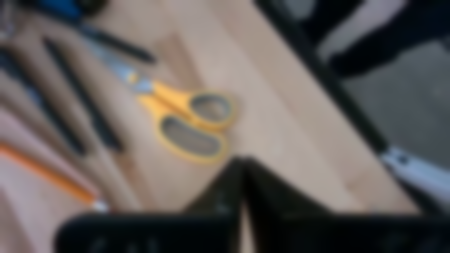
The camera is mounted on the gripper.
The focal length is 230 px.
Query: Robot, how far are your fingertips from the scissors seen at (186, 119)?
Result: The gap from the gripper tips to the scissors seen at (186, 119) is around 5.2 in.
